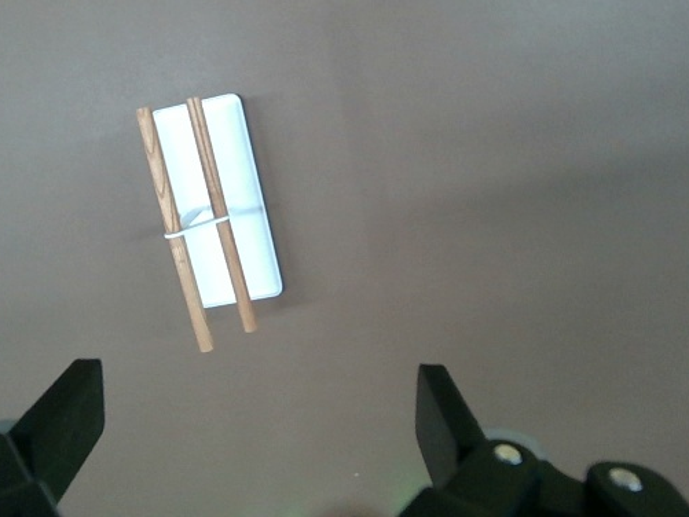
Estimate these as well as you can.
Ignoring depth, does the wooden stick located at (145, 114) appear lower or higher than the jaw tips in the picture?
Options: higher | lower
higher
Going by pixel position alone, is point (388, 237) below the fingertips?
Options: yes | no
no
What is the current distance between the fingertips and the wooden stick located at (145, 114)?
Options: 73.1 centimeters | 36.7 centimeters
36.7 centimeters
